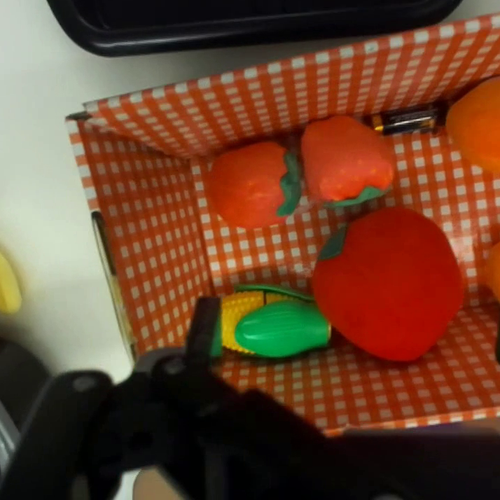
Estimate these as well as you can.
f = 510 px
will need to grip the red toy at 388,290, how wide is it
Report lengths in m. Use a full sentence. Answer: The red toy at 388,290 measures 0.076 m across.
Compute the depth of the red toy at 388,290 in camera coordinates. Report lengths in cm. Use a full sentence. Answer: The estimated depth of the red toy at 388,290 from the camera is 26.0 cm.
